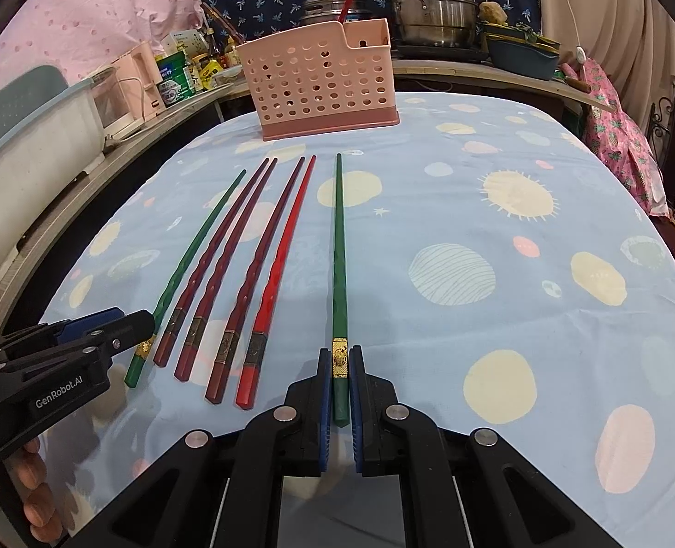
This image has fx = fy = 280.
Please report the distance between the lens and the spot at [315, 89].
295 millimeters
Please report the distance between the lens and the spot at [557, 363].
100 millimeters
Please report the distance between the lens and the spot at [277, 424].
67 millimeters
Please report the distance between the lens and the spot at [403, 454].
61 millimeters
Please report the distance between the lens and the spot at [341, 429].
105 millimeters
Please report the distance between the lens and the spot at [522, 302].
127 millimeters
